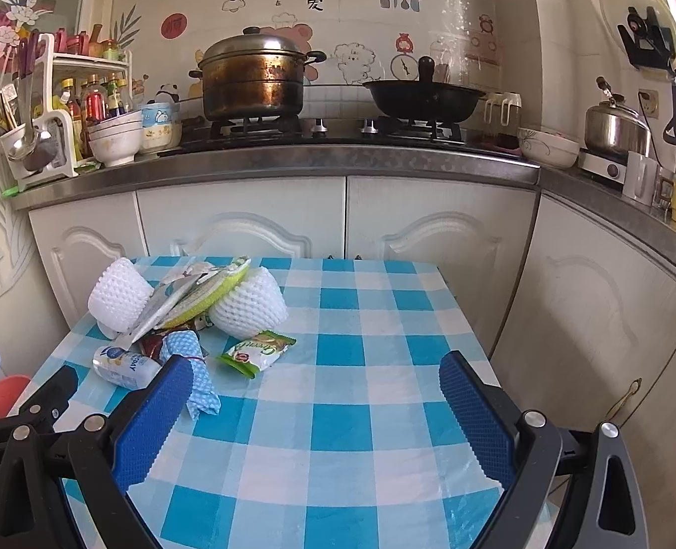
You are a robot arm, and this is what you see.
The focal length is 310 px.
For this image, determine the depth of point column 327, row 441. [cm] Point column 327, row 441 sits about 25.3 centimetres away.
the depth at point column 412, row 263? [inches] It's about 22.7 inches away.
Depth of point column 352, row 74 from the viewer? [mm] Depth: 858 millimetres.
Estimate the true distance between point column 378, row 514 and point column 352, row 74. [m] Best guess: 1.081 metres.
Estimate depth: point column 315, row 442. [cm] Its depth is about 25.1 centimetres.
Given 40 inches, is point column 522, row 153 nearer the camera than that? yes
